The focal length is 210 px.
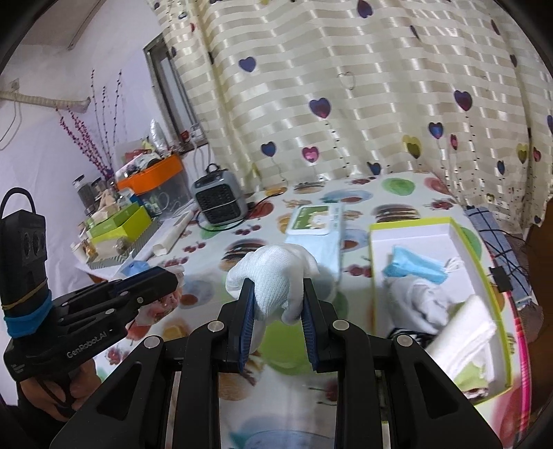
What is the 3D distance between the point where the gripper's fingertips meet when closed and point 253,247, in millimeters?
291

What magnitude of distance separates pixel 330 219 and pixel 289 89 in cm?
43.0

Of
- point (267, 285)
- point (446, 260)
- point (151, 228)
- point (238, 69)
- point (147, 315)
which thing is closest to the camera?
point (267, 285)

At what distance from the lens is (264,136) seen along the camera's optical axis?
23.00 inches

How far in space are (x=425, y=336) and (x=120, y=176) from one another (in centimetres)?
98.0

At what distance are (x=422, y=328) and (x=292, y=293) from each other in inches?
5.50

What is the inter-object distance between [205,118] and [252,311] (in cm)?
63.8

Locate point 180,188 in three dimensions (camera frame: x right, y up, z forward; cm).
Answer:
(-39.1, 17.8, 80.7)

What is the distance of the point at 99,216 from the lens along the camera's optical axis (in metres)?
0.576

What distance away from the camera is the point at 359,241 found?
1.118 ft

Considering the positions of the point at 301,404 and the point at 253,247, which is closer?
the point at 301,404

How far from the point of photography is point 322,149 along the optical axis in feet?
1.902

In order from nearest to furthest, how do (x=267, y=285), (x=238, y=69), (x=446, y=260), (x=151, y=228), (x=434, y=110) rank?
(x=267, y=285), (x=446, y=260), (x=434, y=110), (x=238, y=69), (x=151, y=228)

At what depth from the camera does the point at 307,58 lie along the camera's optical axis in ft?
1.396

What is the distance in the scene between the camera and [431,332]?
5.14 inches

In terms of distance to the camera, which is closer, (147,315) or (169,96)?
(147,315)

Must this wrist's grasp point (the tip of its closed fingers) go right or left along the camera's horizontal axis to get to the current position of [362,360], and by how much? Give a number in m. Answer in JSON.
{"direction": "right", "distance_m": 0.028}

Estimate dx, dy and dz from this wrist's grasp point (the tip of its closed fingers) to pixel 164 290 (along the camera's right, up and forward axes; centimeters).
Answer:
(-9.0, -1.1, 2.1)

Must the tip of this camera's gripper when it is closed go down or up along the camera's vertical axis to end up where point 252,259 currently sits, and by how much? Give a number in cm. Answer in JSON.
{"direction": "up", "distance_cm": 2.0}

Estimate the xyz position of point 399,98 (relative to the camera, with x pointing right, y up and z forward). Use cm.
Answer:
(33.1, 35.6, 41.2)

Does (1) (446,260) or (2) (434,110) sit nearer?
(1) (446,260)

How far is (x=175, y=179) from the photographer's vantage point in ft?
2.555

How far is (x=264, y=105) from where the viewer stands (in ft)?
1.754

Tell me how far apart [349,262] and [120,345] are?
0.434 metres

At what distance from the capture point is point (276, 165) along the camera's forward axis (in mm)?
626

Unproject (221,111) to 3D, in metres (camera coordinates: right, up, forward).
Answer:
(-0.159, 0.357, 0.545)

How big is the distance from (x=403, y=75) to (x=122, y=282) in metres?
0.672
